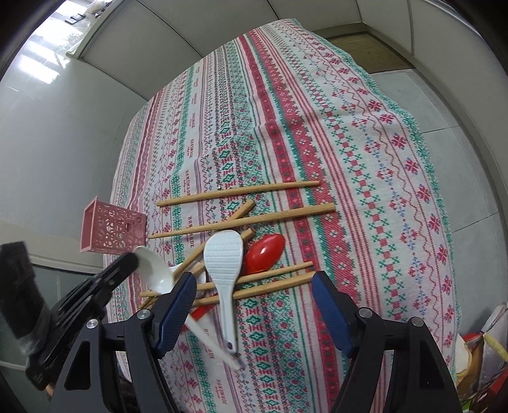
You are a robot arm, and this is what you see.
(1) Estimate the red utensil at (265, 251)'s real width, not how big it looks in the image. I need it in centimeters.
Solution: about 2.8 cm
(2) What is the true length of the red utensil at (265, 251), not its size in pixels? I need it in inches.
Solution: about 2.1 in
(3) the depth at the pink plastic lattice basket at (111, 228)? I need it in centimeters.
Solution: about 23.3 cm
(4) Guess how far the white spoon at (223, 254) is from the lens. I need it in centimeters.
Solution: about 19.4 cm
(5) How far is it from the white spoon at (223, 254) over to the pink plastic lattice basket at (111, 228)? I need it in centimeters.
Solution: about 18.5 cm
